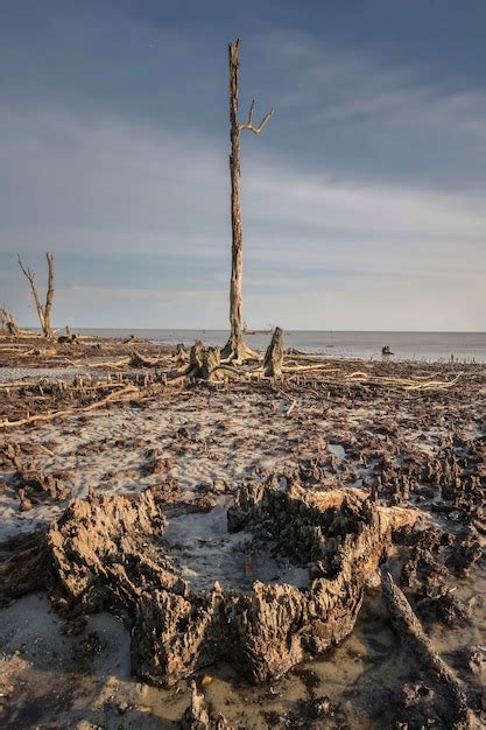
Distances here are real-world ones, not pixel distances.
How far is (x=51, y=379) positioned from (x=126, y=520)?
11627 mm

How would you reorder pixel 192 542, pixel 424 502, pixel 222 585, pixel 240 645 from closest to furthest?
pixel 240 645, pixel 222 585, pixel 192 542, pixel 424 502

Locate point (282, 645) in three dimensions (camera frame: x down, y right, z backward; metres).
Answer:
(1.73, 0.24, -2.84)

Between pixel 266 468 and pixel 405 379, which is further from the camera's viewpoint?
pixel 405 379

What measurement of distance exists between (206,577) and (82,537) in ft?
3.31

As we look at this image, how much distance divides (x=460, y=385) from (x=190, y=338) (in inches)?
2504

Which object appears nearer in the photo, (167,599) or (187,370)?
(167,599)

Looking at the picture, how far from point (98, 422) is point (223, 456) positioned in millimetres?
3097

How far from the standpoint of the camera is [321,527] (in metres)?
3.82

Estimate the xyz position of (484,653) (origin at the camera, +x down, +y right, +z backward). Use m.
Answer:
(1.85, 1.54, -2.96)

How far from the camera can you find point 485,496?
5555mm

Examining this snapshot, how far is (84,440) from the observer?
7.58 meters

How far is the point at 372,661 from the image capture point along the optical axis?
2916 mm

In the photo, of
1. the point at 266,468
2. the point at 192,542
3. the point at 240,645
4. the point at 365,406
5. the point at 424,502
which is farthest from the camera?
the point at 365,406

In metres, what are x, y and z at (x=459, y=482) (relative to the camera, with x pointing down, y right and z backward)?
(1.47, 2.72, -5.79)

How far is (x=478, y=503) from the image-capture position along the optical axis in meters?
5.30

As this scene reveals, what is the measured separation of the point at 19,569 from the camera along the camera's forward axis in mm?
3533

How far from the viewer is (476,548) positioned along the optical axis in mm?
4164

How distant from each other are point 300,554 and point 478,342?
78.3m

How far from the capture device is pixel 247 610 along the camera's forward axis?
284 centimetres

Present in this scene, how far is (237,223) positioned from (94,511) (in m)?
13.4

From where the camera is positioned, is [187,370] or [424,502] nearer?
[424,502]

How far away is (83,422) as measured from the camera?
28.7 feet
